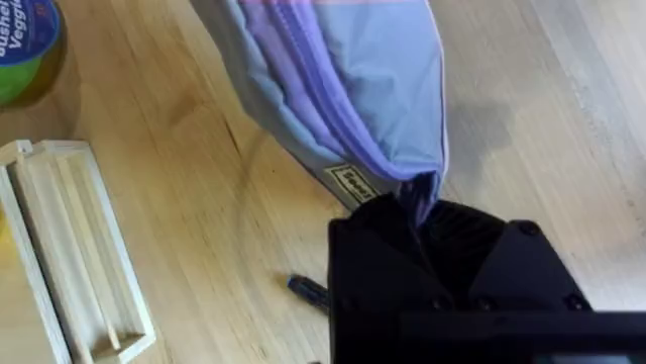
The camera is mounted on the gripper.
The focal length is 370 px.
The point at (86, 346) further away than the point at (536, 152)? Write 1 for yes and 0 for no.
1
does the white slatted tray near (71, 253) exceed 50 centimetres in distance from the camera
Write 1 for yes and 0 for no.
0
What is the direct line distance between the point at (256, 218) and the point at (86, 346), in cm?
17 centimetres
Identify whichever of the point at (195, 121) and the point at (288, 66) lies farther from the camera.
The point at (195, 121)
What distance separates the point at (256, 218) from the camera, in cm?
30 centimetres
Report the depth value at the point at (124, 14). Measure in cm.
31 centimetres
